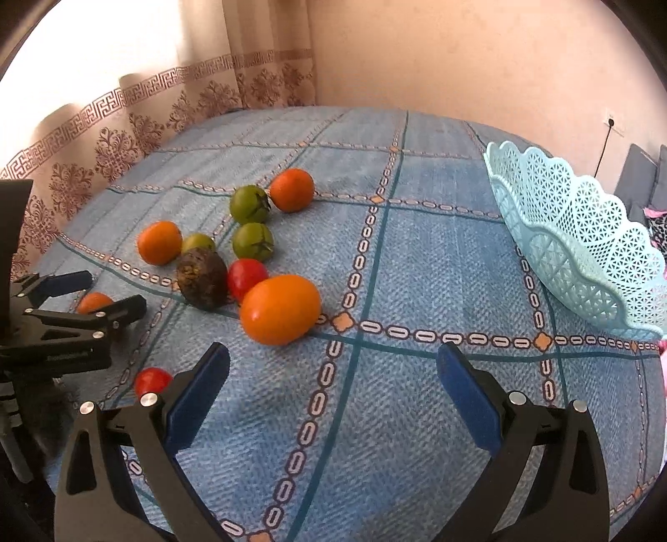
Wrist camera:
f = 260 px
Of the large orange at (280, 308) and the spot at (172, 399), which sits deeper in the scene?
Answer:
Probably the large orange at (280, 308).
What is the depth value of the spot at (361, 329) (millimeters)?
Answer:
140 mm or so.
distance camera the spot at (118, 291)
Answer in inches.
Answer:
Looks like 6.6 in.
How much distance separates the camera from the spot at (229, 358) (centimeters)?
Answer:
The spot at (229, 358) sits about 10.7 cm away.
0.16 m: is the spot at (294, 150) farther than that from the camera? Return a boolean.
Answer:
True
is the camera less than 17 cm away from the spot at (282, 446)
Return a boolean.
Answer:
True
